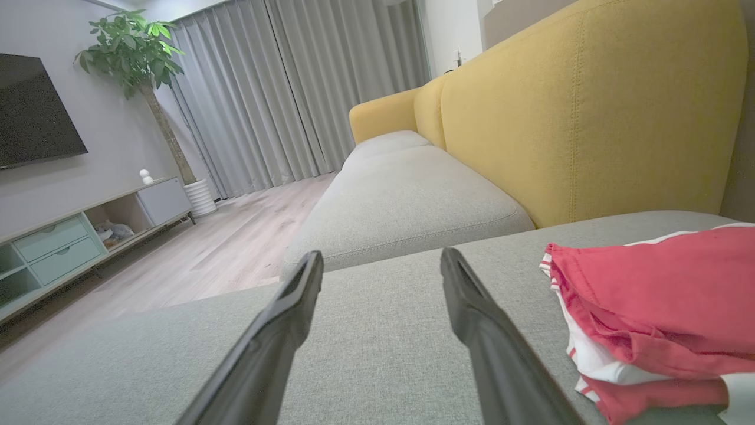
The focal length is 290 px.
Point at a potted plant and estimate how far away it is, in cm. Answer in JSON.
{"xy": [142, 52], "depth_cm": 249.2}
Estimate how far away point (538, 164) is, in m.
0.56
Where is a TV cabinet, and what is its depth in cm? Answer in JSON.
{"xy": [71, 236], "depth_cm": 173.4}
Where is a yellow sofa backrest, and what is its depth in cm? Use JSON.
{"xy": [578, 111], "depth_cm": 45.4}
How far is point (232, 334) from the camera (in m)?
0.34
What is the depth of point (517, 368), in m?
0.06
